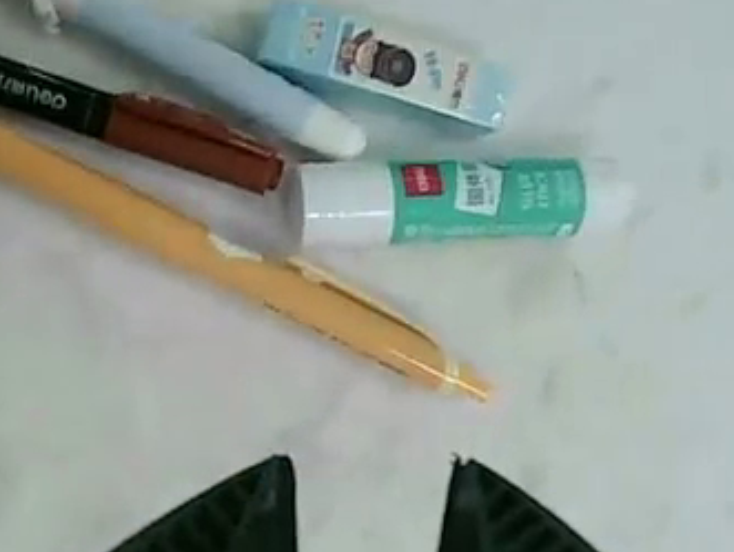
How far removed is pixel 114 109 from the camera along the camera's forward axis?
23.8 centimetres

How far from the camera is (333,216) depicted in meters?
0.249

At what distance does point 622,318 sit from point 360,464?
0.088 m

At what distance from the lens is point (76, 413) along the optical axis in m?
0.235

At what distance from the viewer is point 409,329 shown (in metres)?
0.259

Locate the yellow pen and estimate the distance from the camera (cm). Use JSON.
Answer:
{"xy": [202, 247], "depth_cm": 24.1}

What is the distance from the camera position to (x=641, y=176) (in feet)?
0.959

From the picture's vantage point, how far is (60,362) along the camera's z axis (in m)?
0.237

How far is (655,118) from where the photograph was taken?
29.6 centimetres

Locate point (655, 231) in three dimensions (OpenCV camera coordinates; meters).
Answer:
(0.083, -0.013, 0.292)

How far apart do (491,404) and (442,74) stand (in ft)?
0.291

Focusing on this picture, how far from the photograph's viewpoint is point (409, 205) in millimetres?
254

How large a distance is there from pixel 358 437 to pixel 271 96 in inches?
3.50

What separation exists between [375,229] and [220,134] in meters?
0.045

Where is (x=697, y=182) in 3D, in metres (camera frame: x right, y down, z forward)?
(0.097, -0.027, 0.298)
